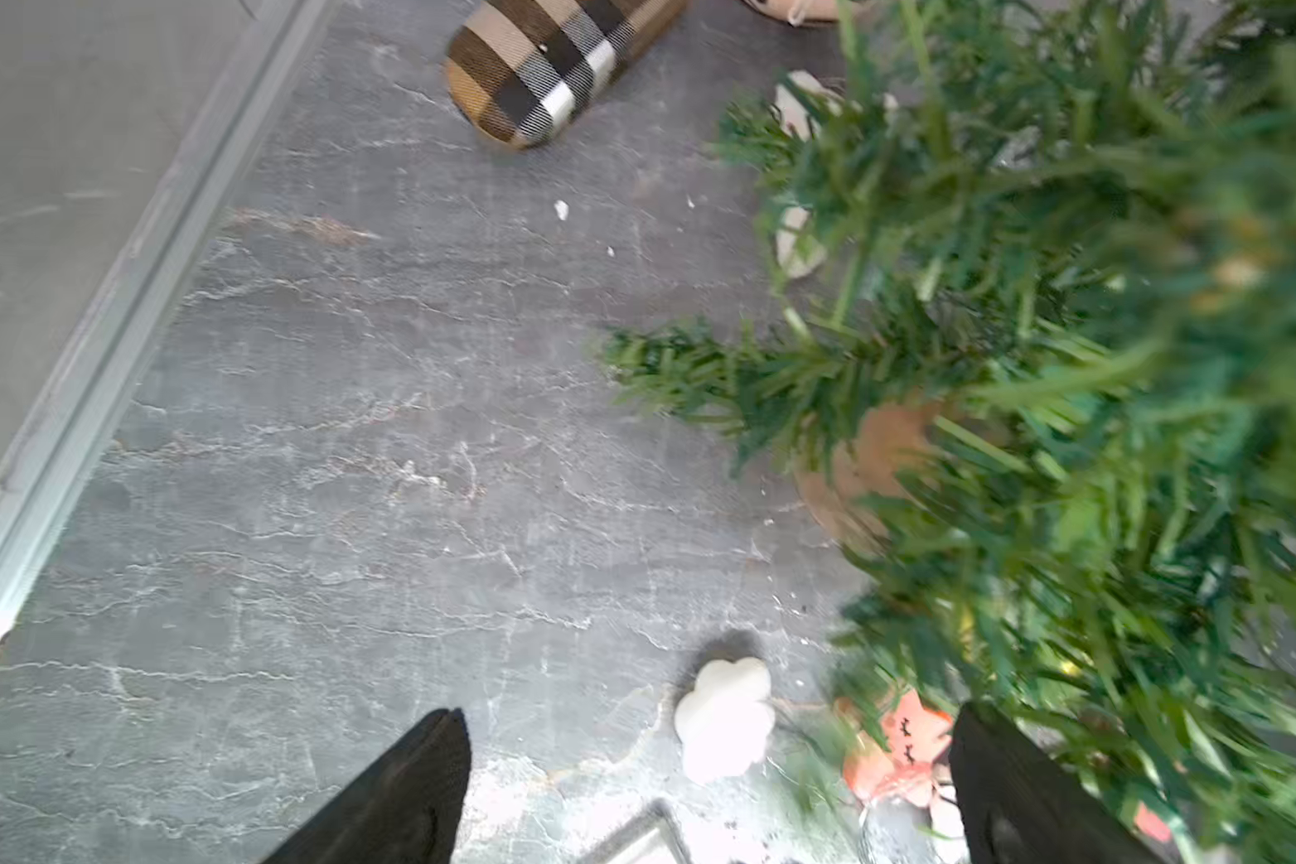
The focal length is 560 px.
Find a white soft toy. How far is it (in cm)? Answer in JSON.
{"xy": [726, 711], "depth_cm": 26.4}
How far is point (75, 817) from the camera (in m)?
0.229
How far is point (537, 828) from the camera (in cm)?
25.2
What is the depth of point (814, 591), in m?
0.290
